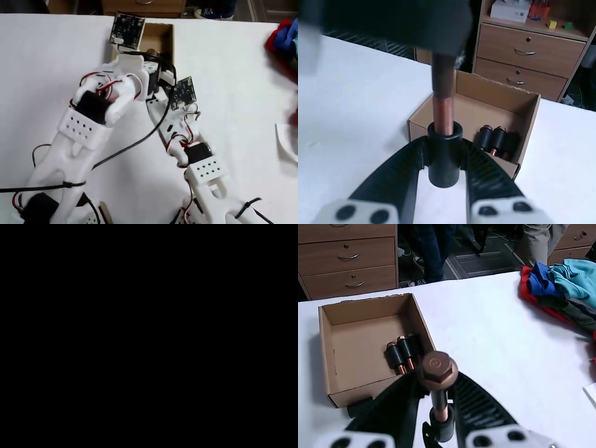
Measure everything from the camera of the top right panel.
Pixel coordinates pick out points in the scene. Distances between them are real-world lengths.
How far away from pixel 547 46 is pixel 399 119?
3.099ft

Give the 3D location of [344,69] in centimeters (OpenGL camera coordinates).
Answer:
(-23.1, 9.2, -45.7)

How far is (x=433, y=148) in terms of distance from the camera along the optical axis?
0.115 meters

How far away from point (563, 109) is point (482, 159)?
350 millimetres

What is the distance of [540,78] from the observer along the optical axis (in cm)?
115.5

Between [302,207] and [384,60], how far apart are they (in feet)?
1.161

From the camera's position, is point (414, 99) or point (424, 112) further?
point (414, 99)

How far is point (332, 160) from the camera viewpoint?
0.934 ft

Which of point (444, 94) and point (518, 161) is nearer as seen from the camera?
point (444, 94)

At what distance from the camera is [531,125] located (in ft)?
0.936

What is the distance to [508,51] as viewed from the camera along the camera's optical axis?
1.145 m

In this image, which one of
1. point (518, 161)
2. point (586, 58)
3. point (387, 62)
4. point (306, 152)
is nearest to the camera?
point (518, 161)

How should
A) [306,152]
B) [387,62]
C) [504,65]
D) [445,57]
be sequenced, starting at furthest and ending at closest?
1. [504,65]
2. [387,62]
3. [306,152]
4. [445,57]

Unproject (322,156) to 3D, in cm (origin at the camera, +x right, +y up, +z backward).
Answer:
(-17.6, -6.1, -28.8)

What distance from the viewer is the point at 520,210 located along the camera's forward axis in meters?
0.076

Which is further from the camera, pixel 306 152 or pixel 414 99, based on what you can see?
pixel 414 99

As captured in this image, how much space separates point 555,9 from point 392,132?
1231mm

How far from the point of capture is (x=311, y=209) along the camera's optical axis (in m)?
0.234

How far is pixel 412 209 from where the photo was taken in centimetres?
9.6

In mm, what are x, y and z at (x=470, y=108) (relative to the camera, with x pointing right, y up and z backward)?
(36, 6, -381)

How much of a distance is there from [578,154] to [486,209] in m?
0.304

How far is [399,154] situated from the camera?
0.111 meters

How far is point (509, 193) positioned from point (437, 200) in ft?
0.612
